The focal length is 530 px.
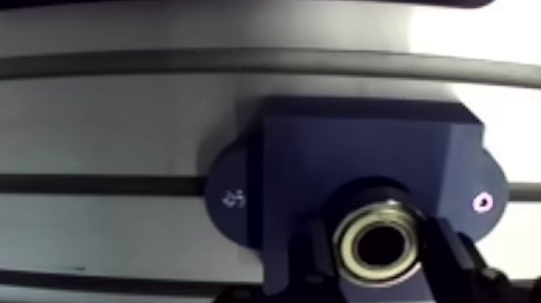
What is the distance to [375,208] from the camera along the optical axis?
16.7 cm

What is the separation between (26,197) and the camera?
208 millimetres

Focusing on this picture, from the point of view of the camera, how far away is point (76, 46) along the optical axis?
184 millimetres

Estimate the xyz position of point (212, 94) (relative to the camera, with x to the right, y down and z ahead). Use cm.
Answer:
(-2.1, -2.1, 19.0)

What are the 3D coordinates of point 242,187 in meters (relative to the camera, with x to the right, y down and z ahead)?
(-0.010, 0.013, 0.194)

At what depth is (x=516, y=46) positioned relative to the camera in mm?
181

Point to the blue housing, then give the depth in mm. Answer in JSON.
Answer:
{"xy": [311, 152], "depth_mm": 173}

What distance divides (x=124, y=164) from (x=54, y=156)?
0.030 m

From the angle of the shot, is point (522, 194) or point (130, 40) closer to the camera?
point (130, 40)

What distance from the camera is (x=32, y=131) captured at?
19.6 centimetres

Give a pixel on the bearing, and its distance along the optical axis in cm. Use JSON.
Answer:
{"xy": [380, 240], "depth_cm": 17.2}

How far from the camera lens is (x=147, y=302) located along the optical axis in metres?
0.228

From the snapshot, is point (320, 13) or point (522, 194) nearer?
point (320, 13)

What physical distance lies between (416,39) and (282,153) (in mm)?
64

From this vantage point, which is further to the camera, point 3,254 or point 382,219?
point 3,254

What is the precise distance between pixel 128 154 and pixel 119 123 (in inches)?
0.52

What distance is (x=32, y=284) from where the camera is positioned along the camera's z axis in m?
0.228

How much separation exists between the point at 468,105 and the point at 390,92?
1.26 inches

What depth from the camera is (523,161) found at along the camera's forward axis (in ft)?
0.651
